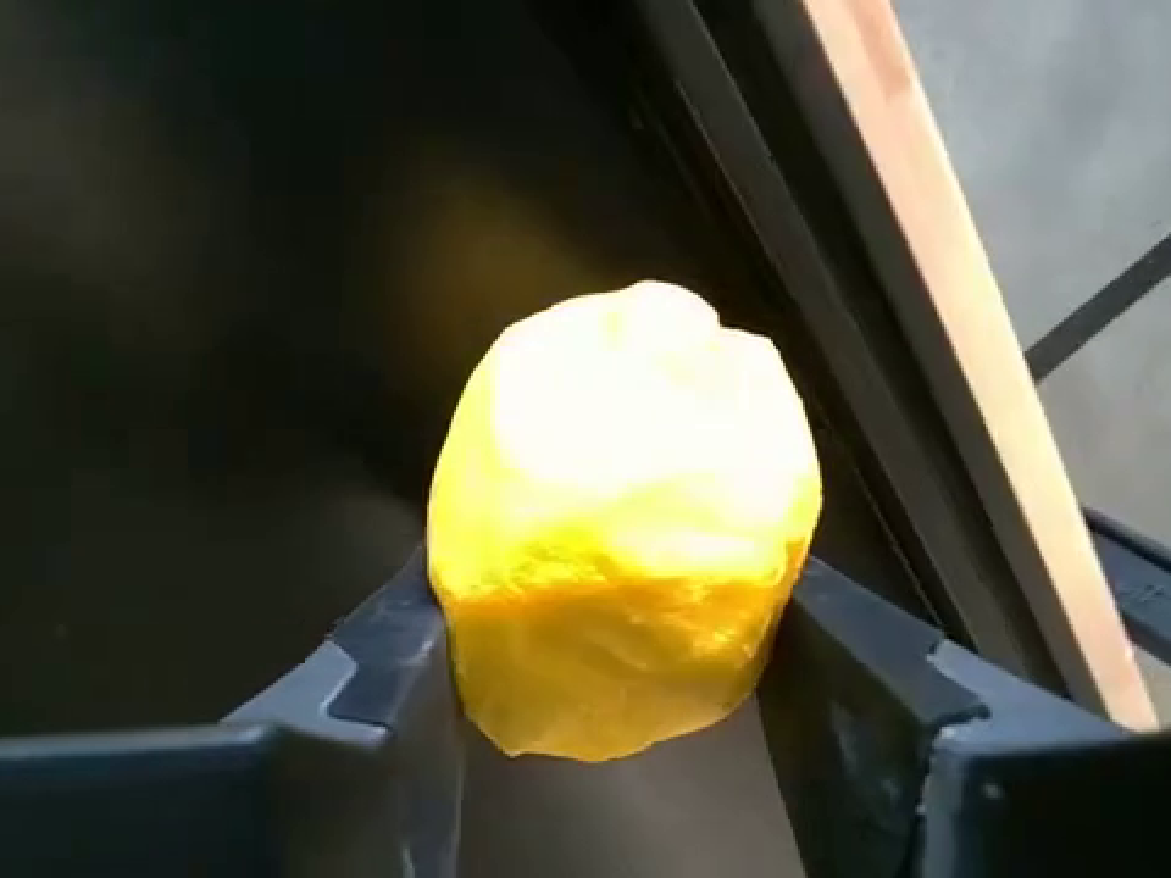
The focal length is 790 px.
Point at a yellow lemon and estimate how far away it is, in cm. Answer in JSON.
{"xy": [628, 549], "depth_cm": 7.6}
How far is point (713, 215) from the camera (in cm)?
13.3
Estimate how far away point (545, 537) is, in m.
0.076
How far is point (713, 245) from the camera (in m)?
0.136
